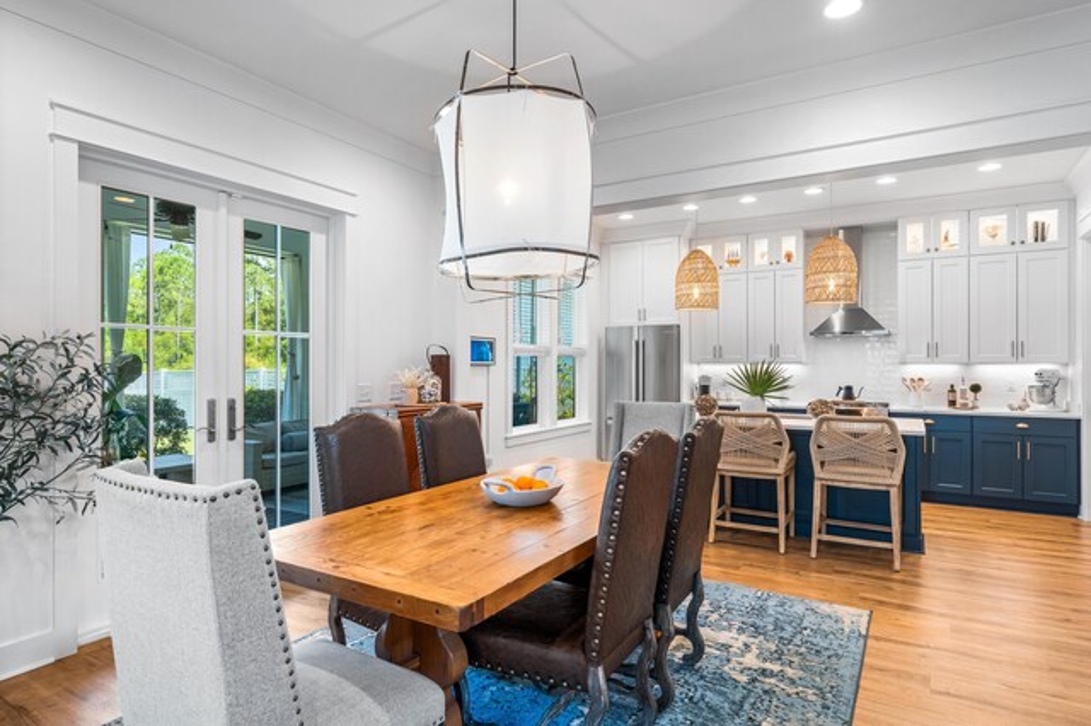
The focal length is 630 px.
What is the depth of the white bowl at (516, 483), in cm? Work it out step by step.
Edge pixels: (486, 497), (562, 480)
Physical size ≈ 28.7 cm
Apparent size = √((562 - 486)² + (497 - 480)²) = 78 px
Distance = focal length × physical size / apparent size = 630 × 28.7 / 78 = 231.8 cm
